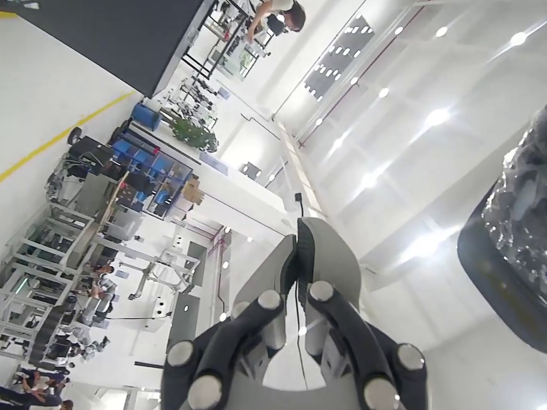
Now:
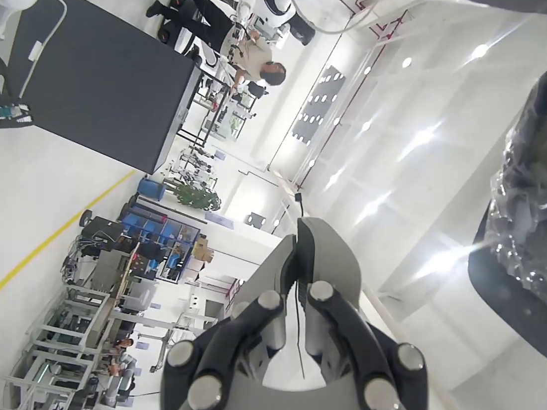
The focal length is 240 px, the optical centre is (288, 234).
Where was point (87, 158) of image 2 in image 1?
[82, 69]
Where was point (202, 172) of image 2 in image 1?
[202, 109]
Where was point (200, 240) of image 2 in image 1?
[192, 180]
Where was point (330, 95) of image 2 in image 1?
[353, 50]
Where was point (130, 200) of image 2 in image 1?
[123, 125]
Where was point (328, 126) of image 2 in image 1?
[345, 84]
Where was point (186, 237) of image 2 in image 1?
[178, 175]
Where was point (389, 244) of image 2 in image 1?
[378, 218]
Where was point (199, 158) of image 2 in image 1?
[201, 92]
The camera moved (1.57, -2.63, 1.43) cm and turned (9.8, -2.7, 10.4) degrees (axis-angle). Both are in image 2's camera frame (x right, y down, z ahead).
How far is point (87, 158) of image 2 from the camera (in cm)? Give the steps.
In image 1: (82, 69)
Lens distortion: too large to triangulate
Estimated depth: about 253.0 cm
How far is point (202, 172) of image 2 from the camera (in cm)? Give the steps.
In image 1: (202, 109)
Lens distortion: small
With the camera's turn undone = (202, 109) rotated by (-9.8, 2.7, -10.4) degrees = (204, 173)
Shift in x = 204 - 202 = 2 px, too small to triangulate
Estimated depth: about 649.0 cm
